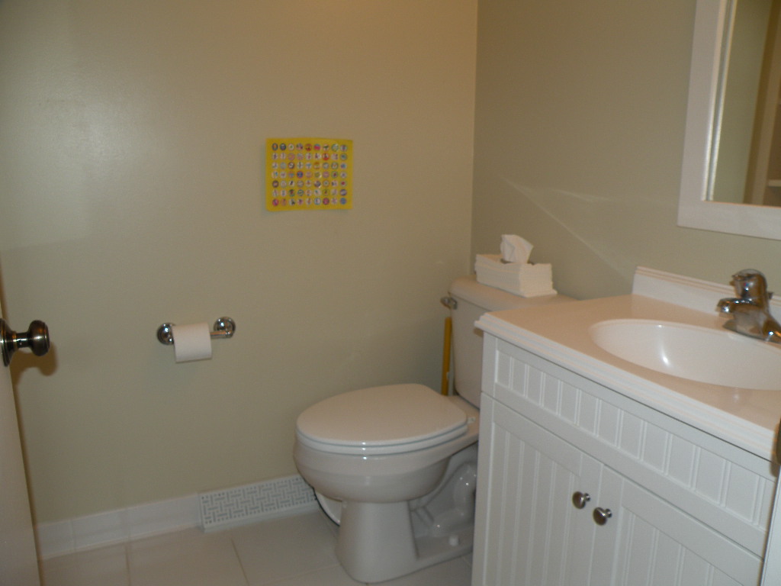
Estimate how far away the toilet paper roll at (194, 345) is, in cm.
181.6
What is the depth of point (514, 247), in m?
1.79
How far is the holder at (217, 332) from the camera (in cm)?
184.3
